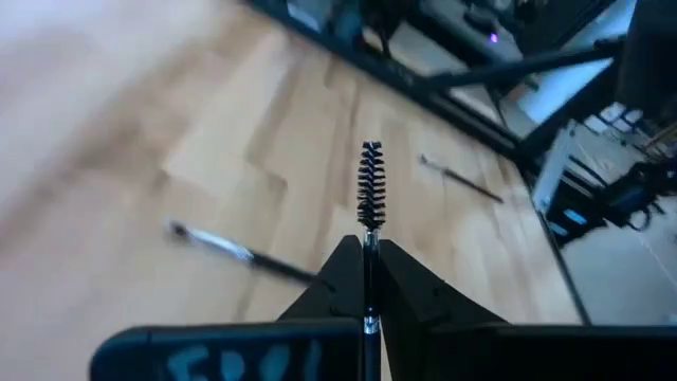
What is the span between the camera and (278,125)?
1.067 ft

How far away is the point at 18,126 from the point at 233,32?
0.798 feet

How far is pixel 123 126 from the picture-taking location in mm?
238

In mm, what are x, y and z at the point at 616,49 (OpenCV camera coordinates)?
(346, -182, 426)

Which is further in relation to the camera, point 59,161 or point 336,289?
point 59,161

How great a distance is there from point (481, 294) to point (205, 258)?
0.818 feet

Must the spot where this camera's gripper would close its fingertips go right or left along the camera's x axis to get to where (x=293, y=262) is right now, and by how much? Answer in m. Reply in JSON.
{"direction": "left", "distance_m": 0.044}

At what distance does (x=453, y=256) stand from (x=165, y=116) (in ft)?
0.928

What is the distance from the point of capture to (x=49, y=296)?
6.29 inches

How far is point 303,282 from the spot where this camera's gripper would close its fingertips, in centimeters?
13.6

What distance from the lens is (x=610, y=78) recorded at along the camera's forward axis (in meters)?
0.457

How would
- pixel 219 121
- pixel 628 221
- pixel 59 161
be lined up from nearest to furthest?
pixel 59 161
pixel 219 121
pixel 628 221

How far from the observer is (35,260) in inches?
6.52

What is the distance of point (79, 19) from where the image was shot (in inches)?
11.01

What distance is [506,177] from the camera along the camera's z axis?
524 mm

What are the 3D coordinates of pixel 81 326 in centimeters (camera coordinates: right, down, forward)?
(-12.2, 6.2, 15.9)

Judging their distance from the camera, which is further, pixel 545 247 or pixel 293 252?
pixel 545 247

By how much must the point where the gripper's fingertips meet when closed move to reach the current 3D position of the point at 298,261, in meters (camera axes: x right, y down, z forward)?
(-0.040, 0.029, 0.133)

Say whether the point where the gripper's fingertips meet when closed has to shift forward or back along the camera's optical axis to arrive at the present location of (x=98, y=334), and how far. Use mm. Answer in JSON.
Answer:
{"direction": "forward", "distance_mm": 51}

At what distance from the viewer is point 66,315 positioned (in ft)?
0.520

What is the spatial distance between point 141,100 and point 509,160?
53.9 cm

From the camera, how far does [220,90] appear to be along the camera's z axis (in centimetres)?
31.5

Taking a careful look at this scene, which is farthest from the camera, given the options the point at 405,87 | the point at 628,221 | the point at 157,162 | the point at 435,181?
the point at 628,221

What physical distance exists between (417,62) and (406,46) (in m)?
0.064

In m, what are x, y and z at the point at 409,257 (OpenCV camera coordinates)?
(0.018, 0.017, 0.088)

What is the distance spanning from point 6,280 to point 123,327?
0.054 metres
